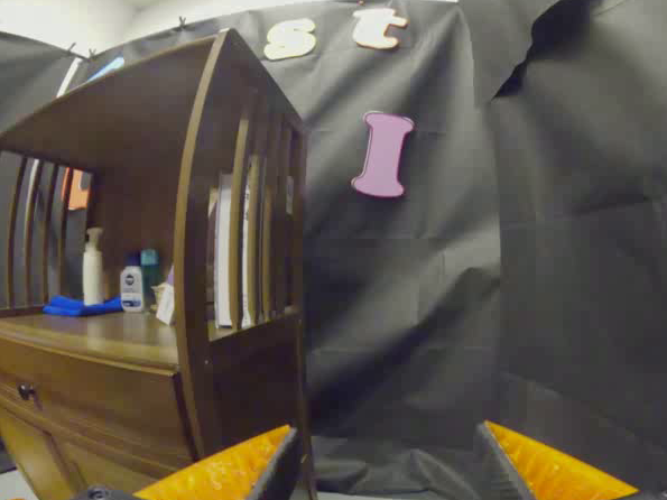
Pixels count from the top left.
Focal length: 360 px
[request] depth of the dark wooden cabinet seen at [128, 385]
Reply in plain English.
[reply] About 274mm.
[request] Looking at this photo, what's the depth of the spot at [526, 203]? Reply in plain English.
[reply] It's 713mm away.
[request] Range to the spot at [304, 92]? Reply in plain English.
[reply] Looks like 1088mm.
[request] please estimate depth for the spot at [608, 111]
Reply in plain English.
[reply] Its depth is about 438mm.
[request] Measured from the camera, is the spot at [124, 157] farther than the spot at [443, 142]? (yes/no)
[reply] No.
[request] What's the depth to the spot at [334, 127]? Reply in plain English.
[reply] I'd say 1070mm.
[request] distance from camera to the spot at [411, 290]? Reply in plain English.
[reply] Depth: 988mm.
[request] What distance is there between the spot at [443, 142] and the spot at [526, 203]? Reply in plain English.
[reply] 390mm
